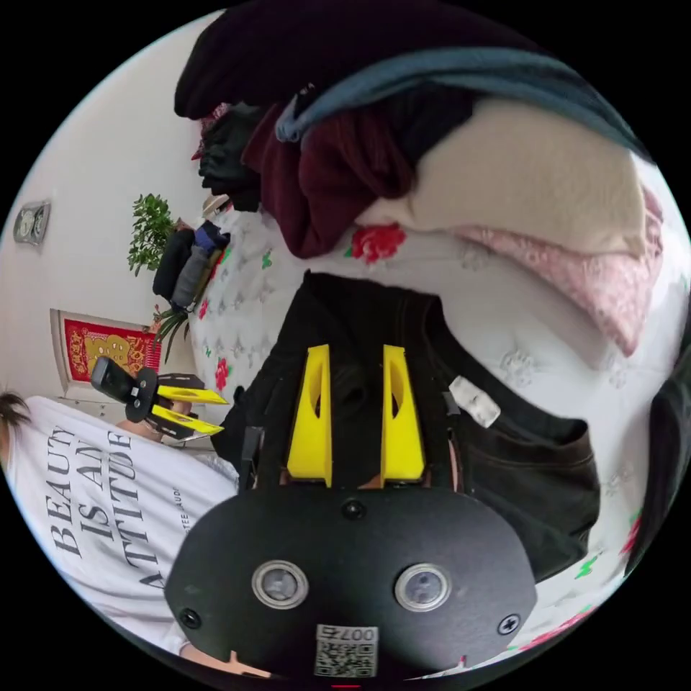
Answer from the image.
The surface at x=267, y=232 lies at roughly 44 cm from the camera.
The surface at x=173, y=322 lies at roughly 118 cm from the camera.
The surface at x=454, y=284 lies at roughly 19 cm from the camera.
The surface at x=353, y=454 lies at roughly 20 cm from the camera.
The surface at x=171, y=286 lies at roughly 52 cm from the camera.
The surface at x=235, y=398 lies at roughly 37 cm from the camera.
